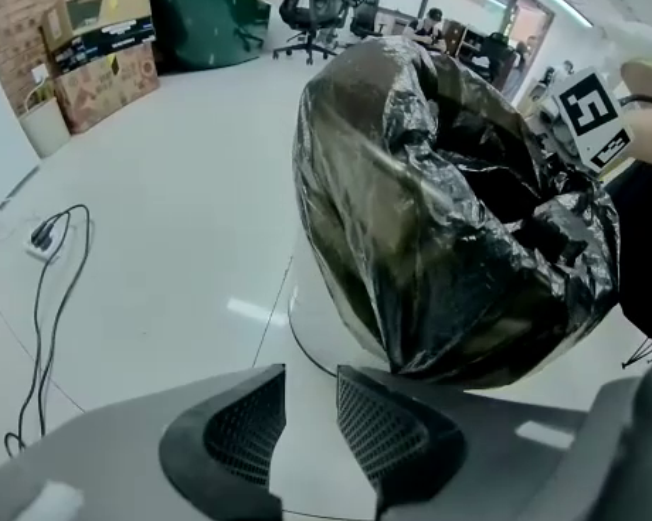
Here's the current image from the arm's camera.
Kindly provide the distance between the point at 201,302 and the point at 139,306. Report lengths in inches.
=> approximately 4.6 inches
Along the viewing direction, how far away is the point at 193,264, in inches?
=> approximately 13.7 inches
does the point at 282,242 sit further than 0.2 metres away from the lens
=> yes
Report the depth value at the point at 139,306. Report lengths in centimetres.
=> approximately 28.4 centimetres
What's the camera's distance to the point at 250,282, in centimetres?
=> approximately 35.1 centimetres
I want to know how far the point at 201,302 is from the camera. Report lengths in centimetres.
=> approximately 31.5 centimetres
